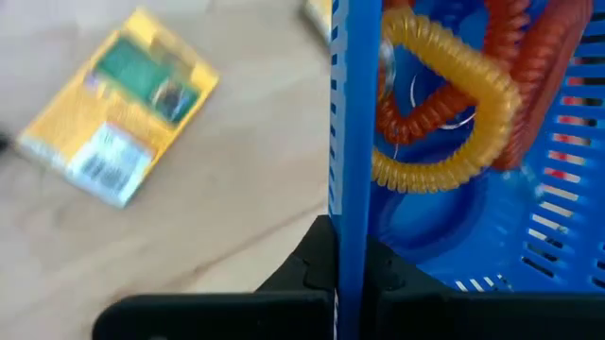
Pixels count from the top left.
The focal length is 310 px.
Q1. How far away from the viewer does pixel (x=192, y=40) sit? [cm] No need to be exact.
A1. 23

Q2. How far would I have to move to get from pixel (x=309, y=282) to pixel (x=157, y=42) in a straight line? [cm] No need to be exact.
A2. 21

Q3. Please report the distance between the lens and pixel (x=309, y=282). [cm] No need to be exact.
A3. 6

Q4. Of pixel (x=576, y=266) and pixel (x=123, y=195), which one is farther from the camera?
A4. pixel (x=123, y=195)

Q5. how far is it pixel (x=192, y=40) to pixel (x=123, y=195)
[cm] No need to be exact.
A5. 12

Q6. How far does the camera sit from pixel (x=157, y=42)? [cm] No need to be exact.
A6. 21

